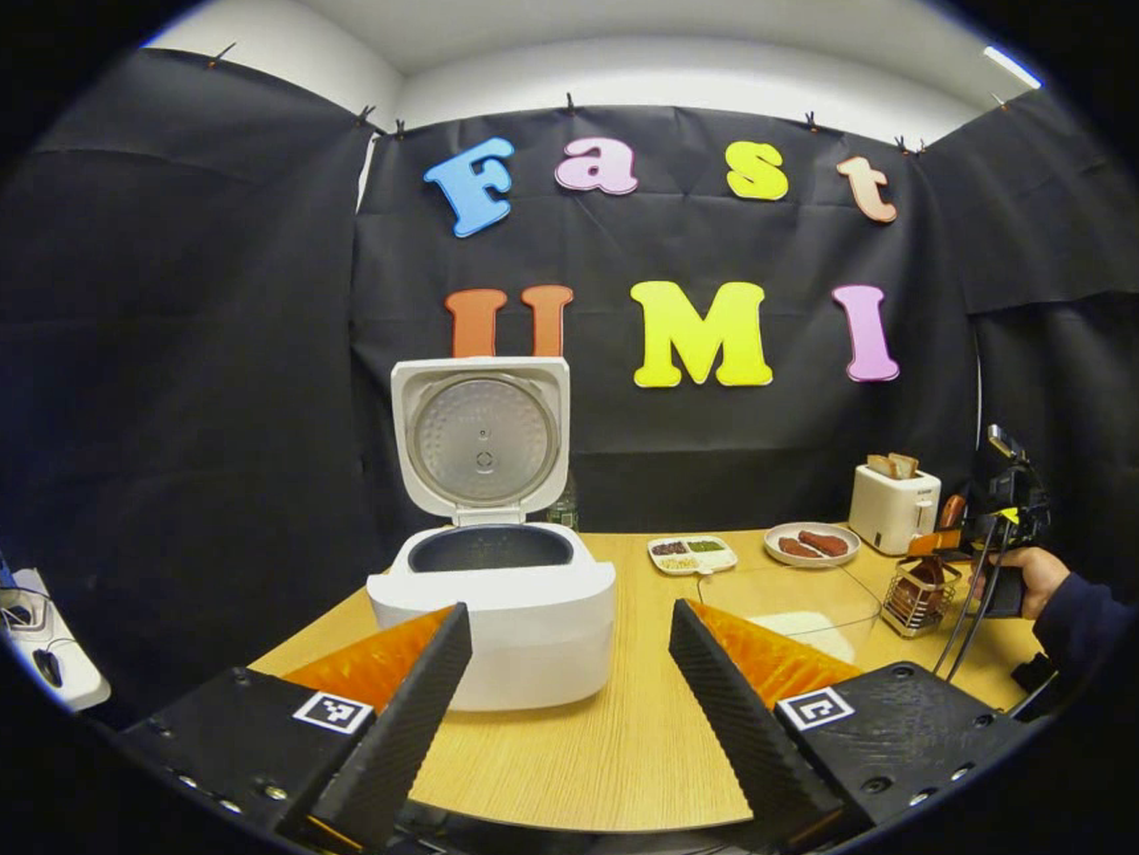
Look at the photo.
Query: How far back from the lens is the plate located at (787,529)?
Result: 30.2 inches
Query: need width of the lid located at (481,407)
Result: 8.7 inches
